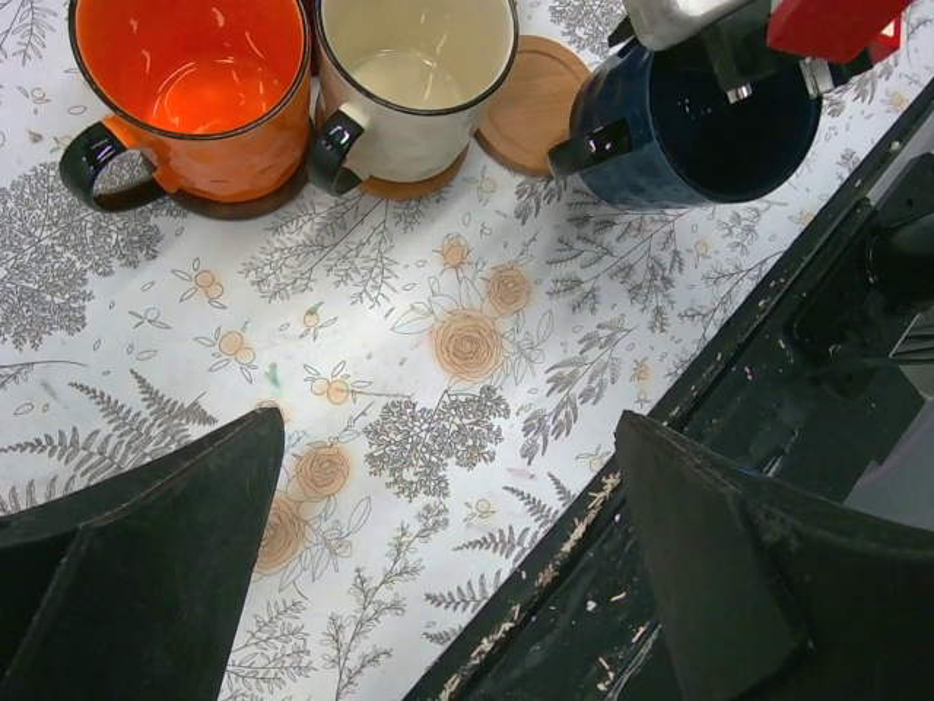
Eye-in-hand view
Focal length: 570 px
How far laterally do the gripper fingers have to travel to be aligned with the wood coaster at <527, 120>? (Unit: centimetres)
4.4 to the right

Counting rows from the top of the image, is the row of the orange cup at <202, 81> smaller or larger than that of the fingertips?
smaller

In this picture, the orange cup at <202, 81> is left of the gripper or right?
left

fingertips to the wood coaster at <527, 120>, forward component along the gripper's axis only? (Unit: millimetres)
253

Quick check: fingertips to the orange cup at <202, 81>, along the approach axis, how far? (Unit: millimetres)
214

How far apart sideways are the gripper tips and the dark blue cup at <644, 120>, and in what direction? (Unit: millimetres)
79 to the right

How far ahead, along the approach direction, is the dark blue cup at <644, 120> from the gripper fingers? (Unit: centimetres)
14.5

